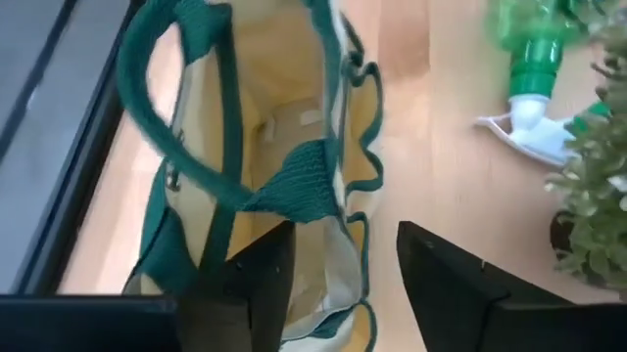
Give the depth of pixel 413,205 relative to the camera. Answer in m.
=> Roughly 0.250 m.
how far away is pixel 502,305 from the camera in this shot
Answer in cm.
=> Roughly 5.6 cm.
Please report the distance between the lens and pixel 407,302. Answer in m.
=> Roughly 0.226 m.
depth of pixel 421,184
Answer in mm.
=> Roughly 256 mm.
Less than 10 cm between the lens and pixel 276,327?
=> Yes.
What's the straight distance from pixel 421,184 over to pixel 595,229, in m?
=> Roughly 0.136 m.
